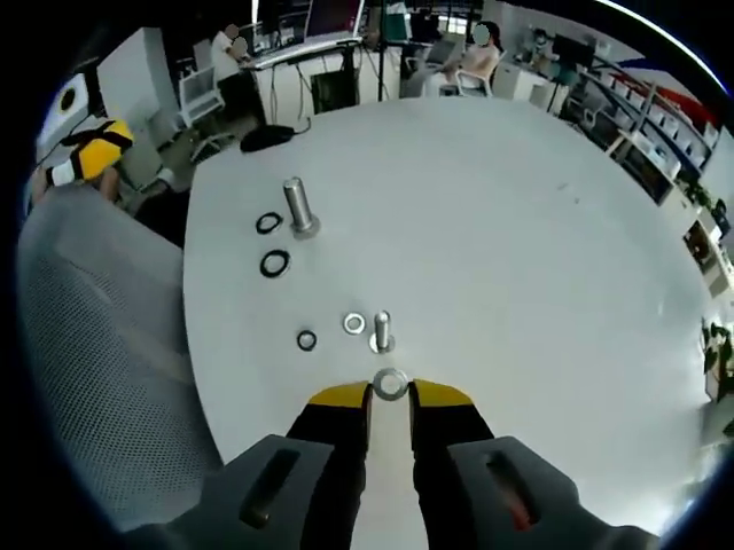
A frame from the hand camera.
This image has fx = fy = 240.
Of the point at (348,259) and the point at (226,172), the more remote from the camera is the point at (226,172).
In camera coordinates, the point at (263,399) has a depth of 16.5 centimeters.
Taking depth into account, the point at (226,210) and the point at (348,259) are 20.7 centimeters apart.
